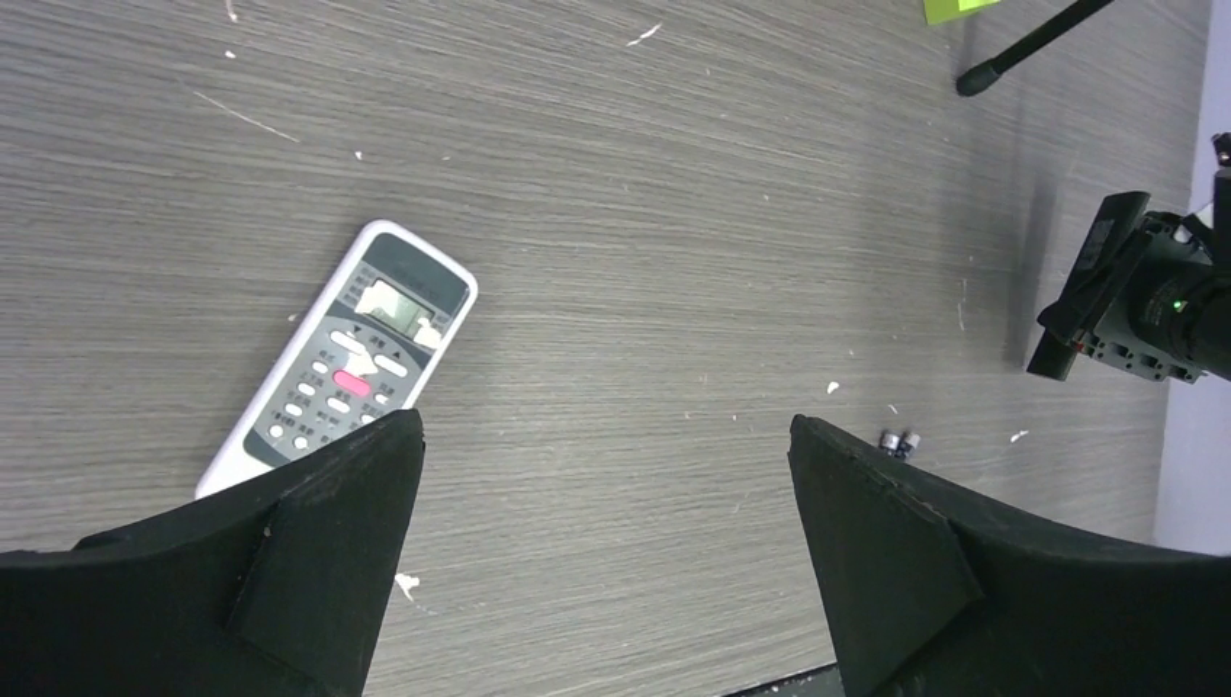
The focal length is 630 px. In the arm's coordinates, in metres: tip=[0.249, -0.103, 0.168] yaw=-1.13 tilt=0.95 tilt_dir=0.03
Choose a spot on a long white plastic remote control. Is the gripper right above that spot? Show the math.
Long white plastic remote control: pixel (382, 320)
Going straight down, the gripper lands at: (438, 383)
Error right in the image ≈ -0.028 m
Error up in the image ≈ 0.028 m
Image right, in the arm's axes = (cos(yaw), sin(yaw)) = (cos(-1.13), sin(-1.13)) = (0.427, -0.904)
Image up, in the arm's axes = (-sin(yaw), cos(yaw)) = (0.904, 0.427)
Move = error right × image right + error up × image up = -0.028 × (0.427, -0.904) + 0.028 × (0.904, 0.427) = (0.013, 0.037) m
Target = tip + move = (0.249, -0.103) + (0.013, 0.037) = (0.262, -0.066) m
Length of the move = √(0.013² + 0.037²) = 0.039 m
Lined up (within 0.02 m)? 0.039 ≥ 0.02, so no
